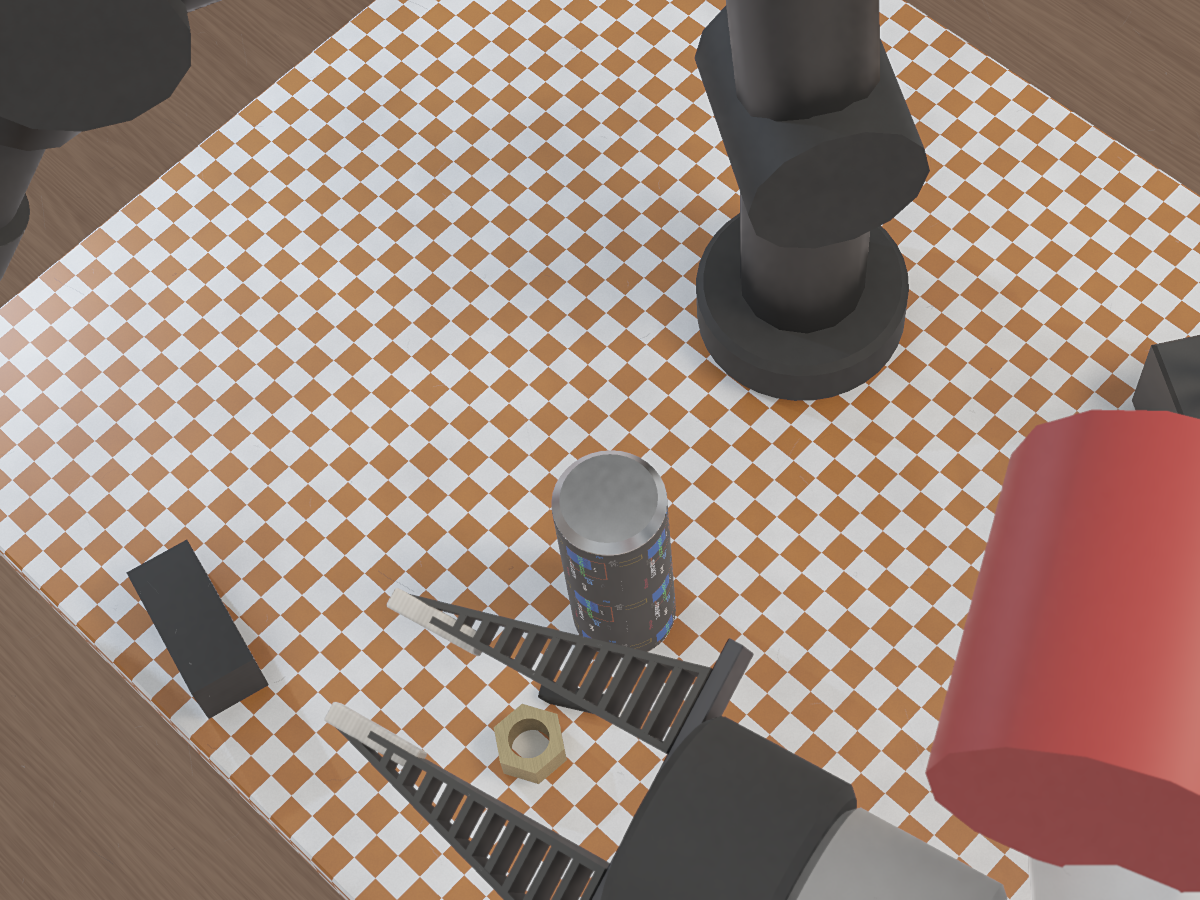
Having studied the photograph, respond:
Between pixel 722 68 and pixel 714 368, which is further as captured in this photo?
pixel 714 368

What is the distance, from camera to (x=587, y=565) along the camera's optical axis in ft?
3.02

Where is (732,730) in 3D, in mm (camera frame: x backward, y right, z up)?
(-666, 44, -93)

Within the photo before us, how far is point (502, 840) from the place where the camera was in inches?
26.83

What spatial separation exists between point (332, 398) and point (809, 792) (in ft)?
1.72

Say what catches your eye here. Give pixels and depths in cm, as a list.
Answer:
- block (197, 629): 100.5 cm
- can (616, 549): 90.5 cm

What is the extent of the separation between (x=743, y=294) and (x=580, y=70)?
0.684 feet

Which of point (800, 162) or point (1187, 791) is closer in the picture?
point (1187, 791)

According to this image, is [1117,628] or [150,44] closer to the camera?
[1117,628]

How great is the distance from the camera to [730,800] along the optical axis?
0.64m

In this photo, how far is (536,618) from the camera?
103.5 centimetres

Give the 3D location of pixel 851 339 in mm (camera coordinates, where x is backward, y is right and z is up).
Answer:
(-1058, 132, 58)

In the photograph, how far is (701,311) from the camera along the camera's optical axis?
42.38 inches

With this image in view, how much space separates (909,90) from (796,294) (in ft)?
0.69

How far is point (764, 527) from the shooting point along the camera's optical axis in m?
1.05

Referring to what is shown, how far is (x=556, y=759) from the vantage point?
0.99 m

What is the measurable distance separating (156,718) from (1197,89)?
1327 millimetres

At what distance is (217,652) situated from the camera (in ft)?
3.27
